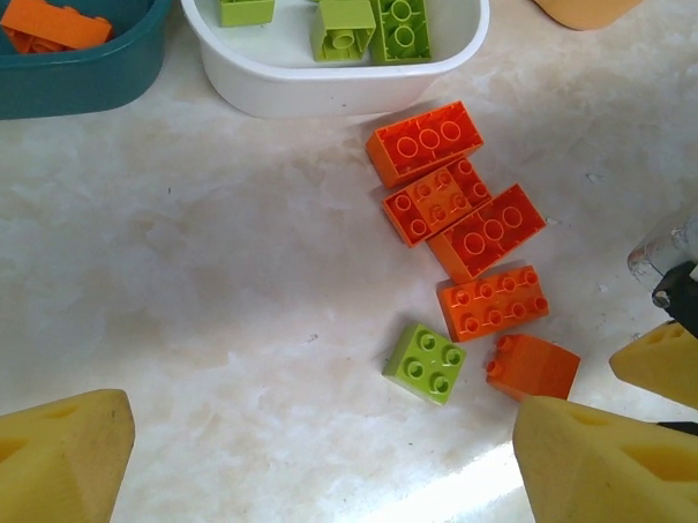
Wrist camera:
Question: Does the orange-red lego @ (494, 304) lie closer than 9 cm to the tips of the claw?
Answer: no

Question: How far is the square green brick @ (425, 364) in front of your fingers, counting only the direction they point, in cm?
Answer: 11.8

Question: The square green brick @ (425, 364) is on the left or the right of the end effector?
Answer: right

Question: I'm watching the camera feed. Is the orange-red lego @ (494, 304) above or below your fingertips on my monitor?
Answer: above

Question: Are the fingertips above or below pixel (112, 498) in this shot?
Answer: above

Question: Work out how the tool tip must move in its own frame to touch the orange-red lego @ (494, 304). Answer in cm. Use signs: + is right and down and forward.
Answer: [9.9, 7.3, 15.6]

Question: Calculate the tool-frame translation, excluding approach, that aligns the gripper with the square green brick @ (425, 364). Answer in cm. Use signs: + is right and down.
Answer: [5.3, 8.6]

